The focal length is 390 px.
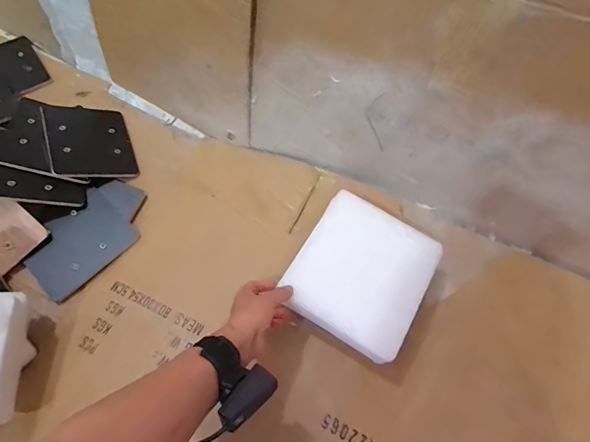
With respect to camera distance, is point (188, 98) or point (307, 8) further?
point (188, 98)

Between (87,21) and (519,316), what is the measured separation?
1.053 m

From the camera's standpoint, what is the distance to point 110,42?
852mm

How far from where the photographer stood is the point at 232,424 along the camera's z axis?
0.406m

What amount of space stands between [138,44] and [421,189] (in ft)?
2.131

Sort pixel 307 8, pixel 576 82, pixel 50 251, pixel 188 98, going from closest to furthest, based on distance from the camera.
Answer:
pixel 576 82 → pixel 307 8 → pixel 50 251 → pixel 188 98

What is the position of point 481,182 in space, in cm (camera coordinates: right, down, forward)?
(29.3, -6.1, 64.9)

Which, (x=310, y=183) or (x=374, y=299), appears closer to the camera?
(x=374, y=299)

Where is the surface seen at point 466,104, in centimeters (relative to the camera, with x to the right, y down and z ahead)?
(23.1, -15.9, 55.2)

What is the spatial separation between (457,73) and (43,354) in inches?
29.67

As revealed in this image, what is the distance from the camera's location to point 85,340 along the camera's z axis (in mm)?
629

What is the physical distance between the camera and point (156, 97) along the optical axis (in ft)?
2.797

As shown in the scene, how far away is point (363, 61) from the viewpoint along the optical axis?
570 mm

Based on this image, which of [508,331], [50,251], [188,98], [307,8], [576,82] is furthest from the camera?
[188,98]

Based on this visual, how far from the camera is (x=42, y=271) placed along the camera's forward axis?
2.274ft

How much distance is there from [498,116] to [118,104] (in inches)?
31.67

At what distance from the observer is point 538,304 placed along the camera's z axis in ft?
2.161

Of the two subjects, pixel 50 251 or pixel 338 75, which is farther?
pixel 50 251

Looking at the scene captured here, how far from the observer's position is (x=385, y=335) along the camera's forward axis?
54.4 cm

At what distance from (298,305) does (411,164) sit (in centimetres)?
30.2

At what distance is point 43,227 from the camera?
71.6cm

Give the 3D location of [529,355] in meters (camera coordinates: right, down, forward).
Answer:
(0.356, 0.206, 0.631)

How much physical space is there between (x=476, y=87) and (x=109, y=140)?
715 mm
